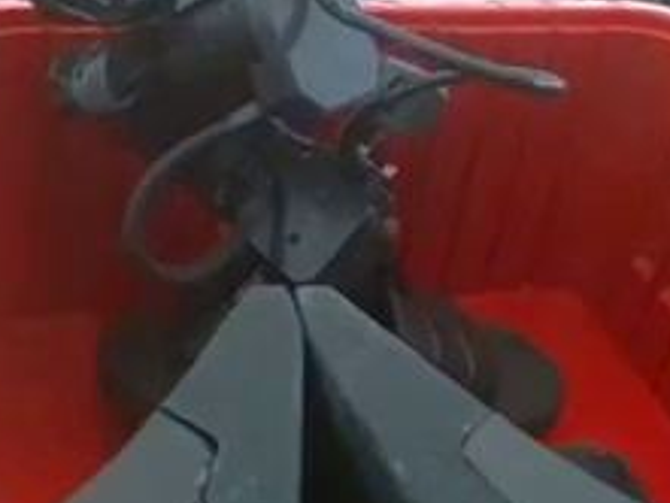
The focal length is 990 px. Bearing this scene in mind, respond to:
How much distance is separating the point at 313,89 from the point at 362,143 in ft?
0.245

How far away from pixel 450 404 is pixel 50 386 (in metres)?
0.494

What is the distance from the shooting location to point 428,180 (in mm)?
625

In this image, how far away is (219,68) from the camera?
1.338 ft

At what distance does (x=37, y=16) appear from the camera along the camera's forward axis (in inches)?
19.54

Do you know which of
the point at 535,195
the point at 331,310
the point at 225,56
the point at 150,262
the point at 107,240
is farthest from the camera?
the point at 535,195

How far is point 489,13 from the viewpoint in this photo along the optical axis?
58.1cm

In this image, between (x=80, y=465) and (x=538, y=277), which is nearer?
(x=80, y=465)

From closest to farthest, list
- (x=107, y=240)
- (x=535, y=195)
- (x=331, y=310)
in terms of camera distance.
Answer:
(x=331, y=310) → (x=107, y=240) → (x=535, y=195)

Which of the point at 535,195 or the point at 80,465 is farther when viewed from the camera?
the point at 535,195

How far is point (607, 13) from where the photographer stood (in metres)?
0.606

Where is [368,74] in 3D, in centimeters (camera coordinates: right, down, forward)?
(1.3, -7.6, 42.2)

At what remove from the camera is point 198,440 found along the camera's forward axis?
71 millimetres

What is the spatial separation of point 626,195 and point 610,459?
0.624ft

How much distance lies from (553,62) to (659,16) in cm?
6.6

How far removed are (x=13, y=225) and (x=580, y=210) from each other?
36.5 centimetres

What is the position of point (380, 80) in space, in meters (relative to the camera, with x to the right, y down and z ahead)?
(0.020, -0.080, 0.459)

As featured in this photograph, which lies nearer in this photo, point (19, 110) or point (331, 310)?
point (331, 310)

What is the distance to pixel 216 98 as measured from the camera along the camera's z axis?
42.2cm

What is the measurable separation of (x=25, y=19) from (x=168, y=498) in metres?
0.476

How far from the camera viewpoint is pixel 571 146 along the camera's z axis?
0.646m

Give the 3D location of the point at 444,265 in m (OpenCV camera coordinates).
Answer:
(0.070, 0.008, 0.667)

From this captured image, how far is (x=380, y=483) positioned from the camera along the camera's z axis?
0.243ft
